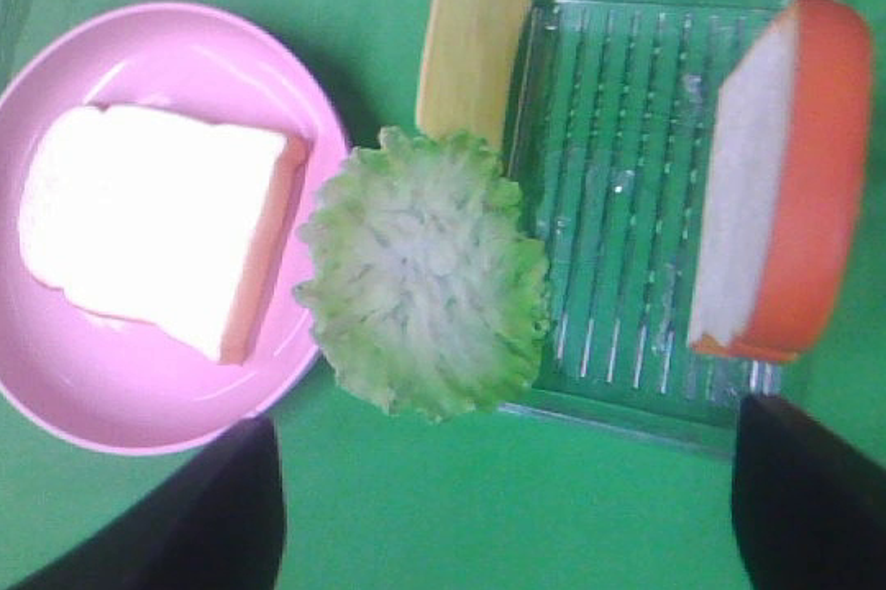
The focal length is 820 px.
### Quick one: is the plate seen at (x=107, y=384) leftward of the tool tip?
yes

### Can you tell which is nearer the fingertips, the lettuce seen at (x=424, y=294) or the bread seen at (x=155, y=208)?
the lettuce

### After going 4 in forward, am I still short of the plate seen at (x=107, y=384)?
yes

